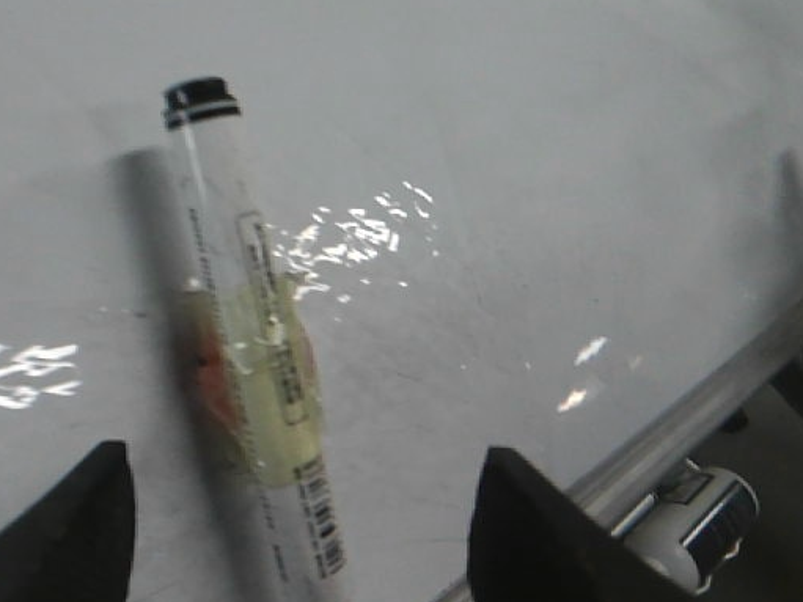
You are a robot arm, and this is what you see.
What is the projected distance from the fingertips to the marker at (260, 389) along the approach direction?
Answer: Around 3.9 cm forward.
